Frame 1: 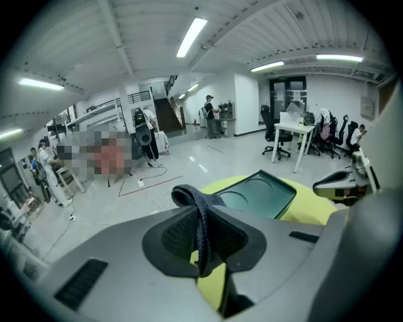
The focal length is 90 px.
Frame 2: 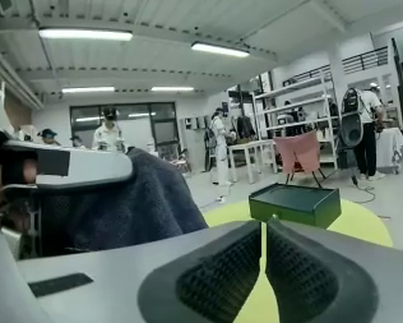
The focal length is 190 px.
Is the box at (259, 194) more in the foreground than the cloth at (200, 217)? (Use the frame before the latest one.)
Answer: no
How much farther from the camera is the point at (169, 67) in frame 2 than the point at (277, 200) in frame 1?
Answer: 171.3 in
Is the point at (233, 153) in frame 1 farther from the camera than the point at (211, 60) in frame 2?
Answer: no
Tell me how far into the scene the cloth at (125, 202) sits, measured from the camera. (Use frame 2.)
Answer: around 6.0 in
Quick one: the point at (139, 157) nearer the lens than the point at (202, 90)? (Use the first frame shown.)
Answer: yes
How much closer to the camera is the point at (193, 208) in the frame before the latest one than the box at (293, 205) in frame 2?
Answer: 14.9 in
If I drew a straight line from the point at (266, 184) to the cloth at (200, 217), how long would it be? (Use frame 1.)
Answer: around 9.6 in
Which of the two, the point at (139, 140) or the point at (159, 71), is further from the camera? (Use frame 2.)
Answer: the point at (139, 140)
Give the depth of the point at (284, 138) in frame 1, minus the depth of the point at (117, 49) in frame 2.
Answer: -70.4 in
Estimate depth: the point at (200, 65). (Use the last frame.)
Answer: around 179.8 in
